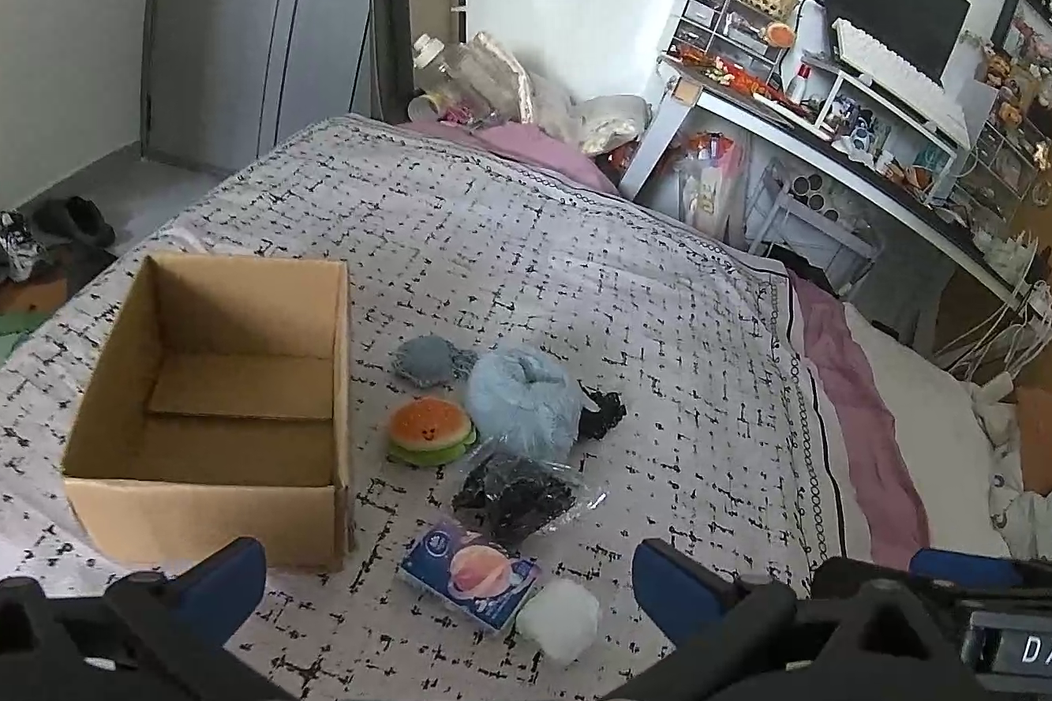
**Quick one: is the burger plush at [428, 430] under 30 millimetres wide?
1. Yes
2. No**
2

**Tell me how far into the scene the fluffy light-blue plush at [525, 402] sits, measured from the camera.
1. 673 millimetres
2. 383 millimetres**
2

**How far should the jaws open to grab the fluffy light-blue plush at [525, 402]?
1. 80 millimetres
2. 155 millimetres**
1

**Seen from the camera, which is farther off, the bed cover or the burger plush at [428, 430]?
1. the bed cover
2. the burger plush**
1

**how long the blue tissue pack at [454, 562] is?
1. 72 millimetres
2. 124 millimetres
3. 24 millimetres
4. 42 millimetres**
1

